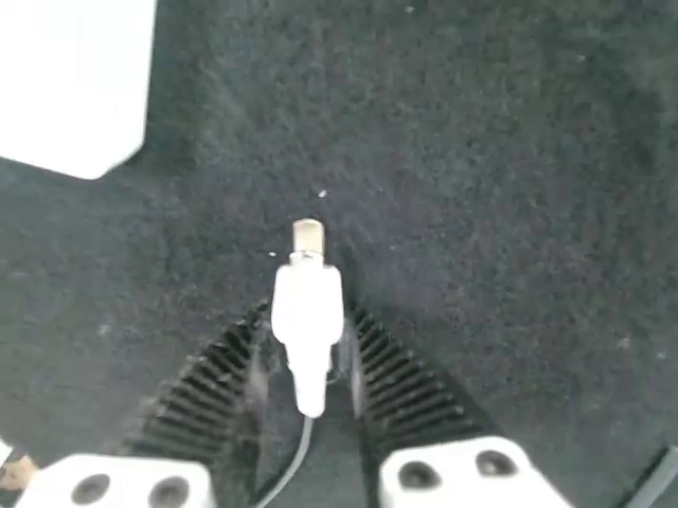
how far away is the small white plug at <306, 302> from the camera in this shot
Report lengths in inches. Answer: roughly 4.2 in
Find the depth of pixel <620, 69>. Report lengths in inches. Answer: roughly 3.6 in
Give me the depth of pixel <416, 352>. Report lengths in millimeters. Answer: roughly 105 mm
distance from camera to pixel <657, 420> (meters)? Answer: roughly 0.134 m
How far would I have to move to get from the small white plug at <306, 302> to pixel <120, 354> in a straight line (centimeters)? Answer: roughly 5.8 cm
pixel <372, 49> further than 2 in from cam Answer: yes
